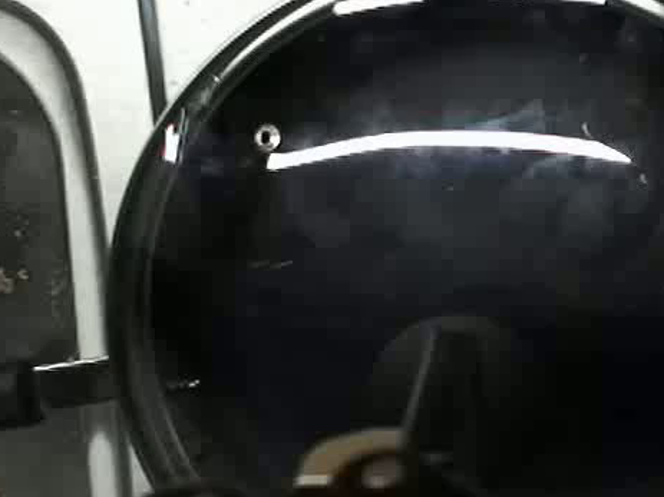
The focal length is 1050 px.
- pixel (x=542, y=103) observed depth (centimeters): 40.6
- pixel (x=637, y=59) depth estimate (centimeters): 38.7
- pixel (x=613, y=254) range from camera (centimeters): 40.9
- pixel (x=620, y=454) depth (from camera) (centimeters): 42.5
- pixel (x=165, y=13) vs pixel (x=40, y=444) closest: pixel (x=165, y=13)
